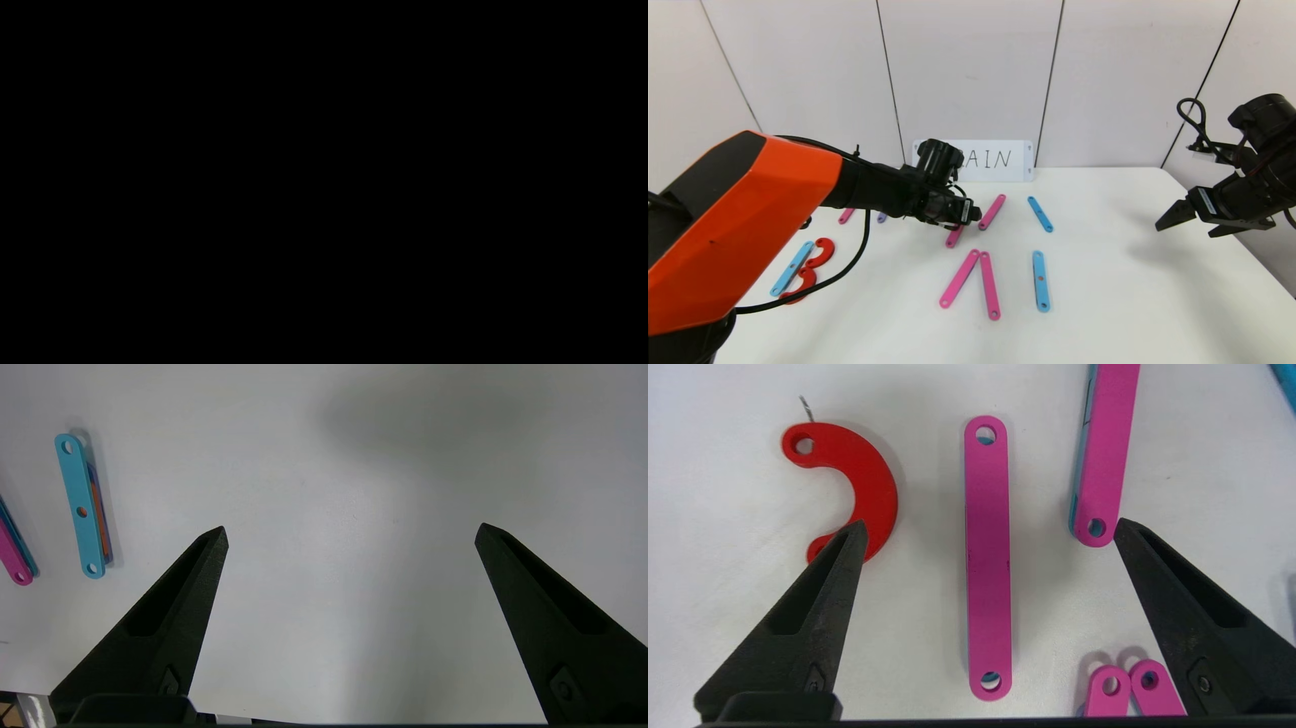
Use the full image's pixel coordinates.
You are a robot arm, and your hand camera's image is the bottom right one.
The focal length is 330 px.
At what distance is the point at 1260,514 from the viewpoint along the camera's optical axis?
178 millimetres

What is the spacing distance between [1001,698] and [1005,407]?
0.14 m

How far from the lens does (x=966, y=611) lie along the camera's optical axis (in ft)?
0.52

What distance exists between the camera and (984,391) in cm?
16.1

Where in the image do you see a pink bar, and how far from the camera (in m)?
[988, 556], 0.148 m

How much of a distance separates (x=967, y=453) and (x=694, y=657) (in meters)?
0.15

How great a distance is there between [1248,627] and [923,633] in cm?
12.1

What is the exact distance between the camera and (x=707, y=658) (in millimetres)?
145

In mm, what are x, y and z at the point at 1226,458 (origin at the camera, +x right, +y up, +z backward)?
(141, 47, -176)

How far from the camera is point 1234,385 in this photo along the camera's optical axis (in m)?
0.18

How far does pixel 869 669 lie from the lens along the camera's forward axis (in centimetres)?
15.3

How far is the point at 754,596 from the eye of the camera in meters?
0.15

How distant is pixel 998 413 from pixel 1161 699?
16.2 centimetres

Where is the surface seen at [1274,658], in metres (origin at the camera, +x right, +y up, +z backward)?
(0.063, -0.024, -0.067)

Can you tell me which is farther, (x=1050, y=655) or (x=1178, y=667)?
(x=1050, y=655)

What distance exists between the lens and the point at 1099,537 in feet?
0.50

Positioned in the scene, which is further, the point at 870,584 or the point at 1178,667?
the point at 870,584

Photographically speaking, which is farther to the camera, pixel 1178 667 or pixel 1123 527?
pixel 1123 527
